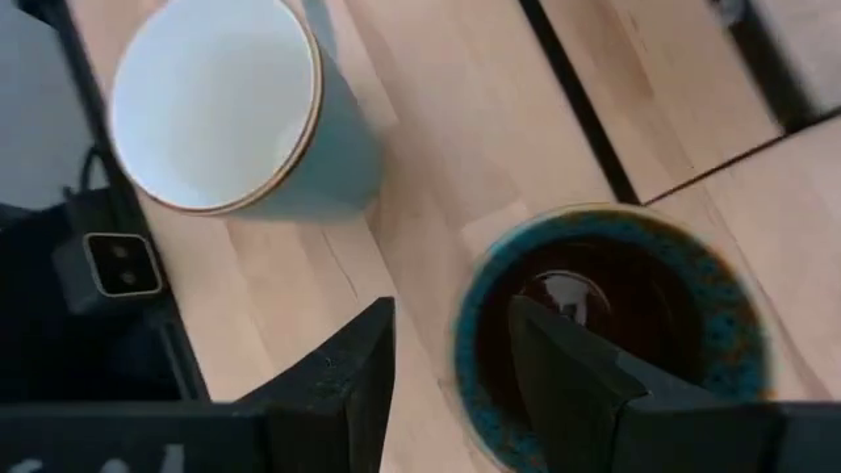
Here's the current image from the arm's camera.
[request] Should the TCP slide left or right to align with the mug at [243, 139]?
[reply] Left.
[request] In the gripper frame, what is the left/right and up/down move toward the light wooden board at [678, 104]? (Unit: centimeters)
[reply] 13.8 cm right, then 4.3 cm up.
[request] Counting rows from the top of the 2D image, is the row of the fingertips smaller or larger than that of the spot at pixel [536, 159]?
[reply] Larger.
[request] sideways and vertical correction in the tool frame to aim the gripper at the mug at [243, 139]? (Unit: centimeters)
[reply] 7.6 cm left, then 3.4 cm up.
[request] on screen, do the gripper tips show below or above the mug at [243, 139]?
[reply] Below.
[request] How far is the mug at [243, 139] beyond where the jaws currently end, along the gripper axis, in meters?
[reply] About 0.067 m.
